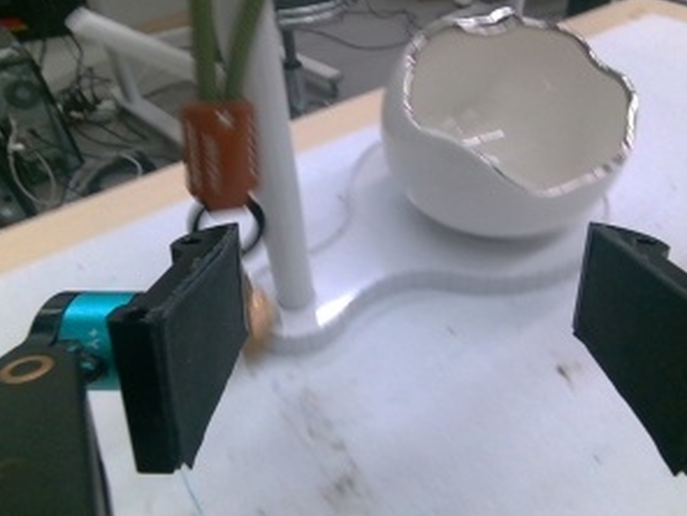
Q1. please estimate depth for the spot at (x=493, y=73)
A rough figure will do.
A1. About 30 cm

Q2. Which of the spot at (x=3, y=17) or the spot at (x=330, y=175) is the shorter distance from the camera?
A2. The spot at (x=330, y=175)

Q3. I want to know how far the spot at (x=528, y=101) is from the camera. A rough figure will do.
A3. About 31 cm

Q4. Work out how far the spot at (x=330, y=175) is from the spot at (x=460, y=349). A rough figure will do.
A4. About 16 cm

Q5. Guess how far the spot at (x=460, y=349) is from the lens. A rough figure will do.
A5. About 26 cm

